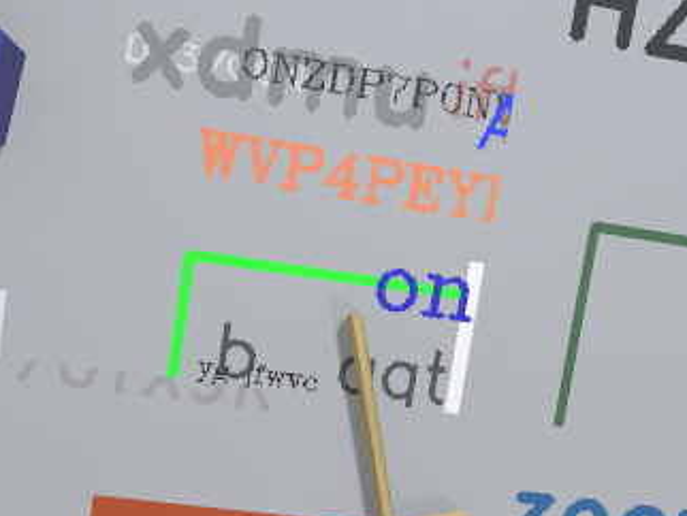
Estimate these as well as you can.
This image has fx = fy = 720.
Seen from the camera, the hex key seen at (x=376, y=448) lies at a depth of 155 mm.
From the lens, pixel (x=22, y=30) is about 139 mm away.
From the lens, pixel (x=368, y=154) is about 154 mm away.
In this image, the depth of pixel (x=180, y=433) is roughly 149 mm.
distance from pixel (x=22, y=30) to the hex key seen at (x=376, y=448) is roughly 113 mm
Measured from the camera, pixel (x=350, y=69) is 153 mm away.
